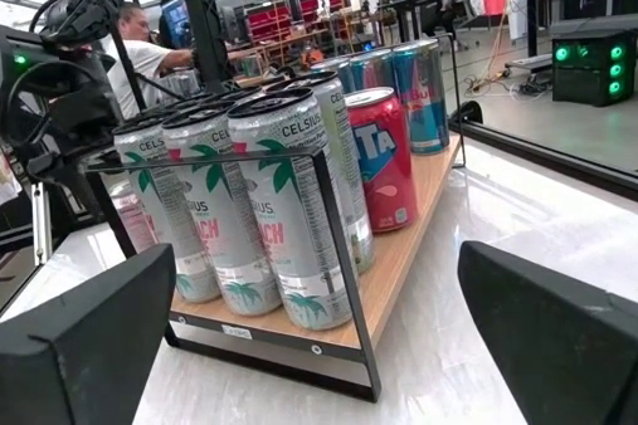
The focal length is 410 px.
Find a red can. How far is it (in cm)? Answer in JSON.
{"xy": [376, 117], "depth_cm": 33.5}
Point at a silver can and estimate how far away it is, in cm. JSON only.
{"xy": [139, 143], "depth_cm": 29.2}
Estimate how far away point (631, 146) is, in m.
2.49
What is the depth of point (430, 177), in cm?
46.1
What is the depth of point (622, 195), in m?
0.41
